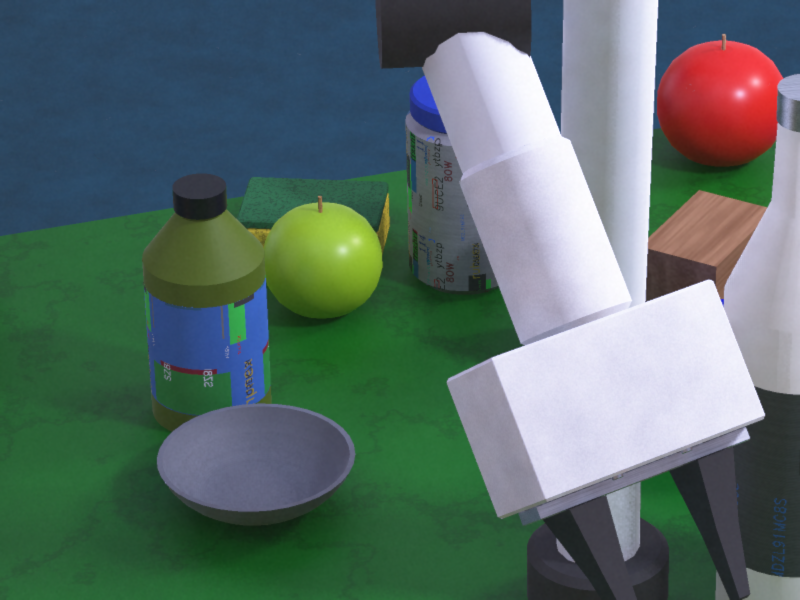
Prompt: From this vantage point, how far off is the bottle at (x=205, y=307)? Use a full sentence.
Response: The depth at the bottle at (x=205, y=307) is 1.95 metres.

Prompt: How far into the scene is the spot at (x=740, y=414), counting from the camera? Use a full sentence.
Response: In camera coordinates, the spot at (x=740, y=414) has a depth of 1.44 metres.

Prompt: Is the spot at (x=667, y=286) farther from the camera than the spot at (x=57, y=193), or is it the other way around? Use a full sentence.
Response: Between the spot at (x=667, y=286) and the spot at (x=57, y=193), the object deeper in the scene is the spot at (x=57, y=193).

Prompt: If you stretched a string from the bottle at (x=205, y=307) straight to the bowl at (x=256, y=462), how long would it be? Use a full sentence.
Response: The actual distance between the bottle at (x=205, y=307) and the bowl at (x=256, y=462) is close to 0.09 metres.

